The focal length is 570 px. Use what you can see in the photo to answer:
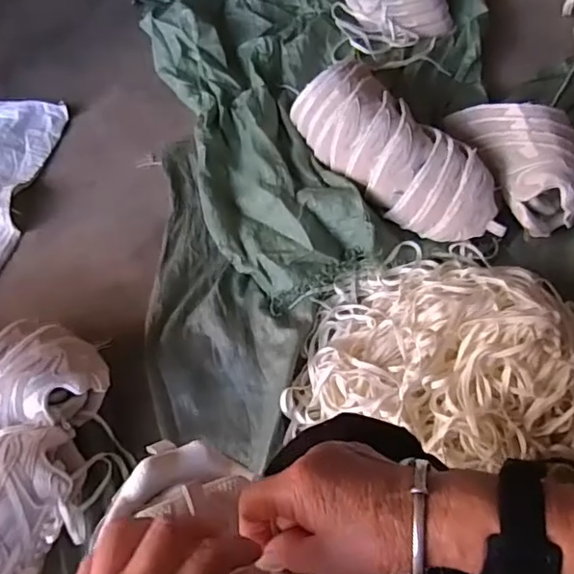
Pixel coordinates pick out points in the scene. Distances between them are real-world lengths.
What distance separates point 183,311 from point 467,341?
1.527 ft

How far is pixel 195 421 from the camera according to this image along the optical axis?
86.4 centimetres

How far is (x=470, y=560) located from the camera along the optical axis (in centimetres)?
29.0

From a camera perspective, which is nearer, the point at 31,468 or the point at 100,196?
the point at 31,468

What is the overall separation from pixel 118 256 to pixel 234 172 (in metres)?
0.262

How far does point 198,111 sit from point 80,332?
511mm

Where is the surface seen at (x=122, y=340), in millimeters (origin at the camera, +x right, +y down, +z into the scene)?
(-261, 83, 930)

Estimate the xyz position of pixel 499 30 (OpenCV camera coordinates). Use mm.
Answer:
(483, -583, 1228)

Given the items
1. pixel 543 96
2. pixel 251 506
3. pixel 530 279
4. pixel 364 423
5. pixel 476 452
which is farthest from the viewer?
pixel 543 96

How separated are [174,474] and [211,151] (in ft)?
2.480

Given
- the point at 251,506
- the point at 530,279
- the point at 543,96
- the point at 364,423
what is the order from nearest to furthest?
the point at 251,506, the point at 364,423, the point at 530,279, the point at 543,96

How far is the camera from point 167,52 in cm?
127.0

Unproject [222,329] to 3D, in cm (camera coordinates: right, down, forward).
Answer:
(-10.1, 6.7, 92.3)

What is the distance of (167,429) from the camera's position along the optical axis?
2.837 ft

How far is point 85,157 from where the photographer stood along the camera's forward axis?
1195 mm

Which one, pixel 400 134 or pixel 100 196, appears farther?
pixel 100 196

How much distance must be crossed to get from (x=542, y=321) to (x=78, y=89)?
1.108 meters

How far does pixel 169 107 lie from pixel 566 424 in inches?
38.28

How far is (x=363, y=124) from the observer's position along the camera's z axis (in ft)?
3.033

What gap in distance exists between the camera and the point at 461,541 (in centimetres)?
29.1

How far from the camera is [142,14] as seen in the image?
4.427ft

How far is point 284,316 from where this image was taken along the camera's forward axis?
0.920 meters

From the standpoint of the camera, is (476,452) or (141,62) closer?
(476,452)
